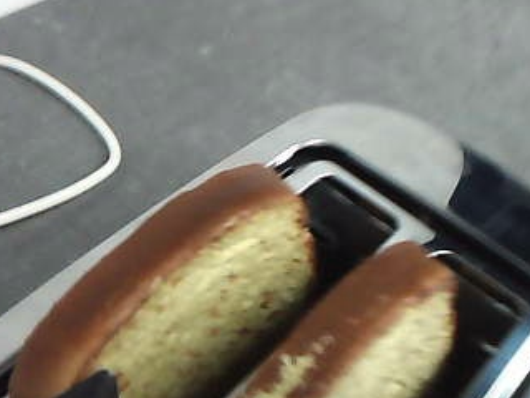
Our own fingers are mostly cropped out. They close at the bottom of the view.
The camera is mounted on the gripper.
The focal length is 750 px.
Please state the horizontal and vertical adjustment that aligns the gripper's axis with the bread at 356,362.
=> 0.4 cm right, 3.2 cm down
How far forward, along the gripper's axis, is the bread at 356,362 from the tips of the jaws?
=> 5.8 cm
